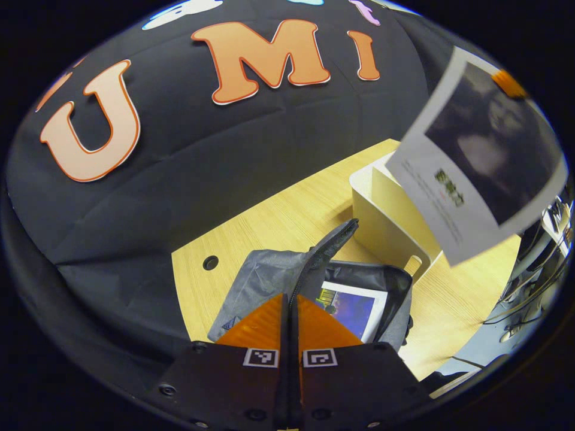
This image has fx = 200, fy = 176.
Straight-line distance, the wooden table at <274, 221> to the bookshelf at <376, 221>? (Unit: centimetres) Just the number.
36.0
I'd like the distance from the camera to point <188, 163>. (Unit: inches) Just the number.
18.5
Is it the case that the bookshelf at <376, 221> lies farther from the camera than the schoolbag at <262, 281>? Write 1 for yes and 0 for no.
0
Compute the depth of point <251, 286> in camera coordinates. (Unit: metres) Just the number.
0.440
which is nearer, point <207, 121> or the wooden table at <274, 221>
point <207, 121>
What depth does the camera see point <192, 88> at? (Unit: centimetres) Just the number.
32.6
